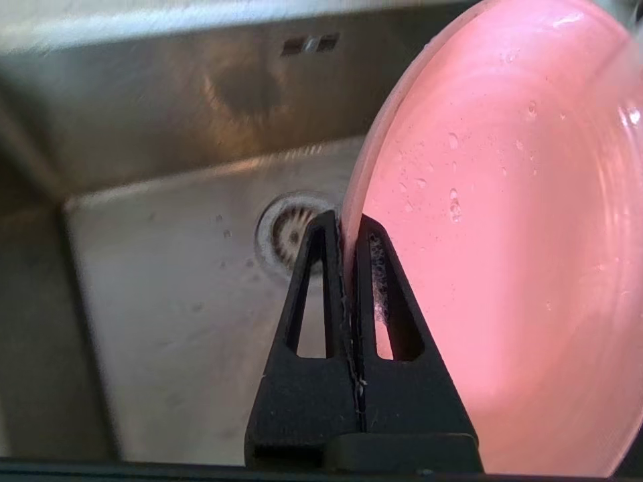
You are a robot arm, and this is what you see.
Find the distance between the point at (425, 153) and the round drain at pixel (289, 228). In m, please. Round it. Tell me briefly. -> Straight line: 0.31 metres.
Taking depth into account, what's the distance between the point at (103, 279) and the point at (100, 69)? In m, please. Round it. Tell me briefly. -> About 0.20 metres.
